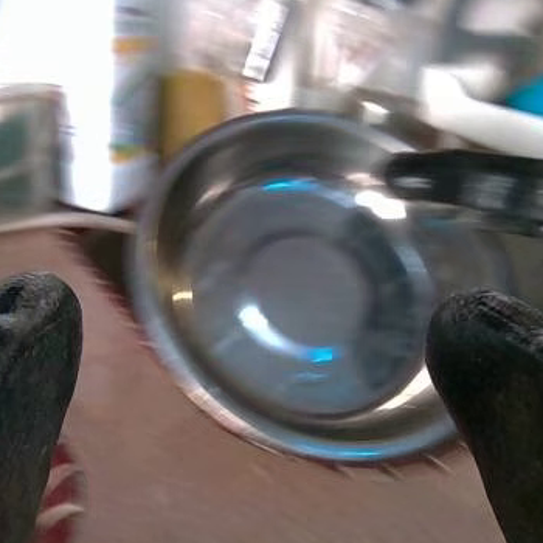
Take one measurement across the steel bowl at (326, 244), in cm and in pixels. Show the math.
Physical size ≈ 15.7 cm
Edge pixels: (253, 441), (371, 127)
Size in pixels = √((371 − 253)² + (441 − 127)²) = 335 px
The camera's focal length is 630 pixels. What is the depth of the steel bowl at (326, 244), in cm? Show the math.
Depth = focal length × physical size ÷ size in pixels = 630 × 15.7 ÷ 335 = 29.5 cm
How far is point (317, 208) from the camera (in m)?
0.31
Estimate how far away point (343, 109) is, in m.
0.65
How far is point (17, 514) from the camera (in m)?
0.07
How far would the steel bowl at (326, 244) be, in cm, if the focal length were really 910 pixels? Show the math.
Depth = focal length × physical size ÷ size in pixels = 910 × 15.7 ÷ 335 = 42.6 cm
